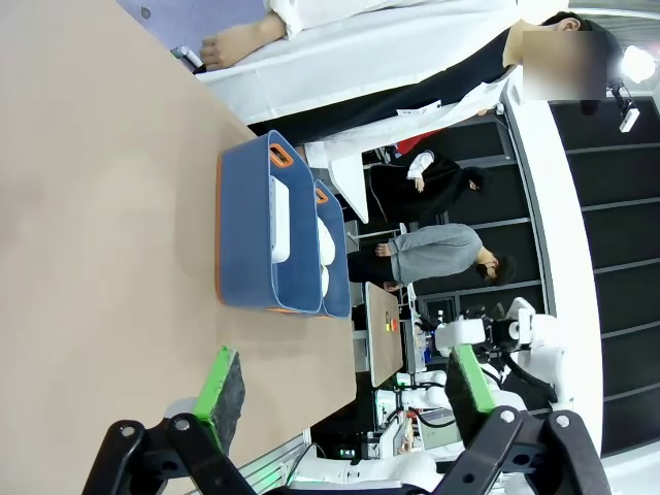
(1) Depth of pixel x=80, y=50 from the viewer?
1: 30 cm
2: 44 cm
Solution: 1
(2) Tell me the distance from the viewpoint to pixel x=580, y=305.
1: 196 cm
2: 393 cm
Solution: 2
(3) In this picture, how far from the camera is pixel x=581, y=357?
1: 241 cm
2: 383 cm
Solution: 2
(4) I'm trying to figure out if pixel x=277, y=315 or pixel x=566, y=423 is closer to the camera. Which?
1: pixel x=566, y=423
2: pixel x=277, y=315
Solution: 1
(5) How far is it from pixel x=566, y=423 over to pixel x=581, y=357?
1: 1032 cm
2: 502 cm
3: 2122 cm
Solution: 2
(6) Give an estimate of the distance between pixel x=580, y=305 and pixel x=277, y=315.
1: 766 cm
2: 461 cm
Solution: 2
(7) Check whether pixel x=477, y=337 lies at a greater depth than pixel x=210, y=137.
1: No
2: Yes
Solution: 2
